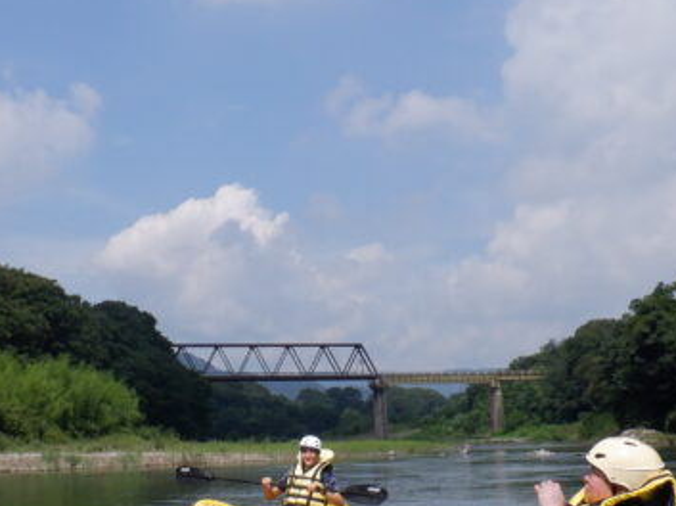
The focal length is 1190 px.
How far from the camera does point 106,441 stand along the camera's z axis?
58.0 metres

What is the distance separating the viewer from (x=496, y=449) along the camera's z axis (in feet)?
228

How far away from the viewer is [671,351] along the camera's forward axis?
70.8 m

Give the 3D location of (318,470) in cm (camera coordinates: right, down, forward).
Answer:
(-28, 309, 1699)

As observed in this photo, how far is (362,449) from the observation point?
68.6 metres

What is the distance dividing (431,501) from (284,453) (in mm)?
37658

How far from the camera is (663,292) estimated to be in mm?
75857

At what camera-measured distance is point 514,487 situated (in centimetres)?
2724

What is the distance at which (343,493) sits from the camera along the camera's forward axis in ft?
64.4

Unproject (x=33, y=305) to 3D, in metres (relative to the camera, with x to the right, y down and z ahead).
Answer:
(-19.40, 3.37, 74.64)

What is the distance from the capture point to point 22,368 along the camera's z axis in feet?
210

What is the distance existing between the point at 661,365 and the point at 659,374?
105cm

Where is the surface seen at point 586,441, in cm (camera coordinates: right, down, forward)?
(1577, 1207, 7801)

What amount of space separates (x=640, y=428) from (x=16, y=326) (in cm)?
3756

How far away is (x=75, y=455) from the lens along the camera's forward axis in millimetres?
47905
